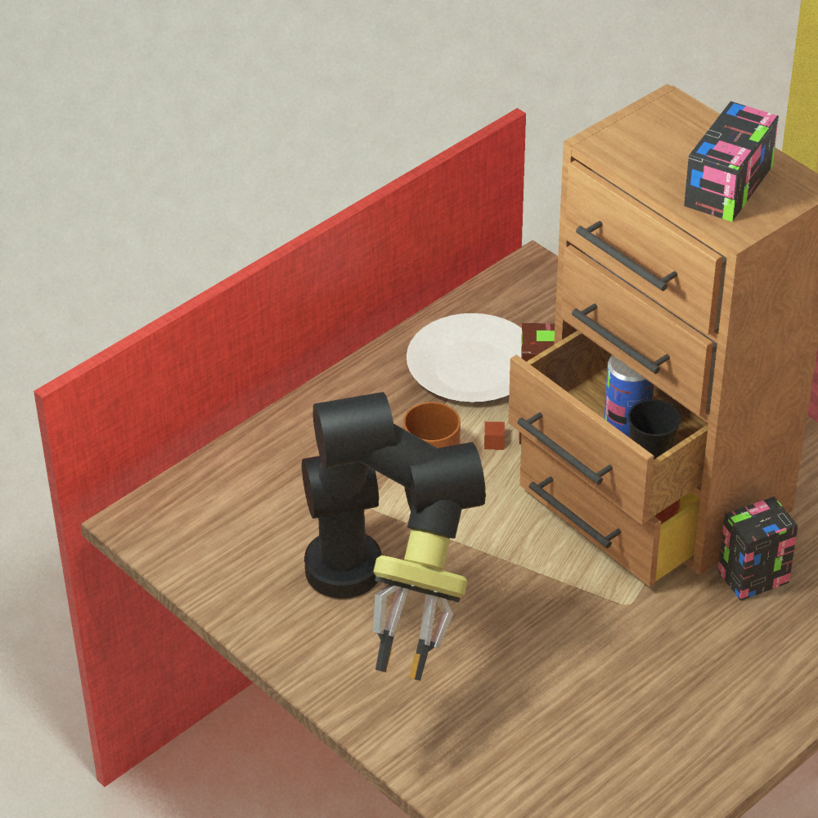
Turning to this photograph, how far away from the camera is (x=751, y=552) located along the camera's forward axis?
3.20 metres

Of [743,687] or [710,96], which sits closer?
[743,687]

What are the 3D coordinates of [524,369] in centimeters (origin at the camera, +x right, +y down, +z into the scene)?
(15.9, -5.5, 320.0)

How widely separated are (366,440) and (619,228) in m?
0.44

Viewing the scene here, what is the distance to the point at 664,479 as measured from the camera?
10.281 feet

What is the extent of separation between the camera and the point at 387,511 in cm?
340.0

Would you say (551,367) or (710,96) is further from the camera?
(710,96)

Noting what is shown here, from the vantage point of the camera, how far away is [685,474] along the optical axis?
10.387ft

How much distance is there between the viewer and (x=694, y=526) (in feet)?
10.72

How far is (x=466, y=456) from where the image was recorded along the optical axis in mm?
2965

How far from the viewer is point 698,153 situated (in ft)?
9.55

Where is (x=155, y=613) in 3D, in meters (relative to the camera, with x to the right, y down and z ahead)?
(-0.403, 0.326, 3.701)

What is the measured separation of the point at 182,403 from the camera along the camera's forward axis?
3.47 meters

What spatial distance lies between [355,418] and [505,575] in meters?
0.48

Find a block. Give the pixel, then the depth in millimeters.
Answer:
(494,435), 3472 millimeters

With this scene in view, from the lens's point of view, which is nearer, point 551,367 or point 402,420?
point 551,367

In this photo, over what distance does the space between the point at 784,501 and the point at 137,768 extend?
121.6 cm

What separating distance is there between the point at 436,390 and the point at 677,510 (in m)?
0.45

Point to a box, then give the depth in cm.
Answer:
(757, 548), 320.4 cm
